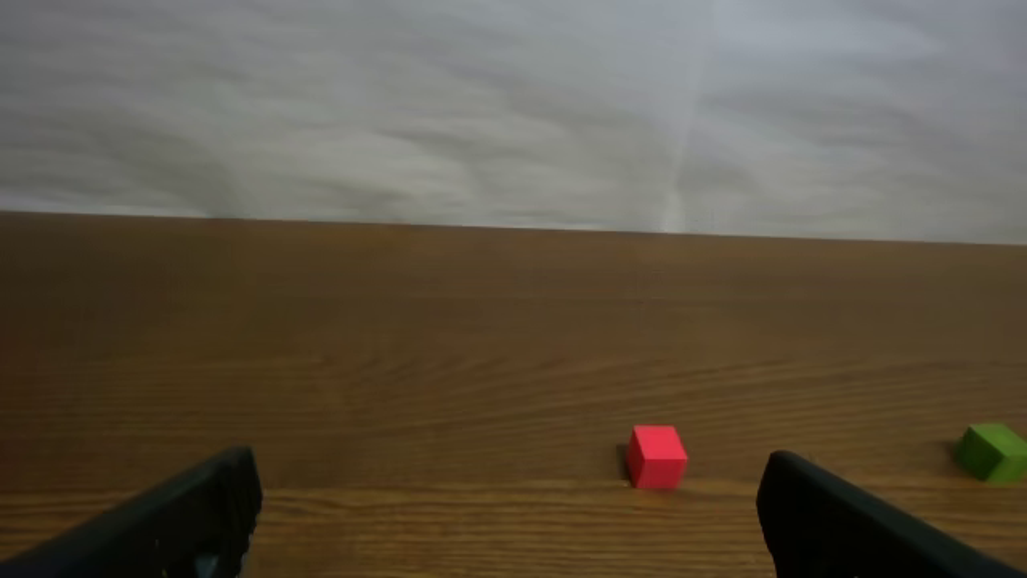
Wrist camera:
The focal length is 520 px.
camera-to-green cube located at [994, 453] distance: 33.2 cm
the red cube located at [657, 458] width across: 3.6 cm
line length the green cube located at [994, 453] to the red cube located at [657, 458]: 22.7 cm
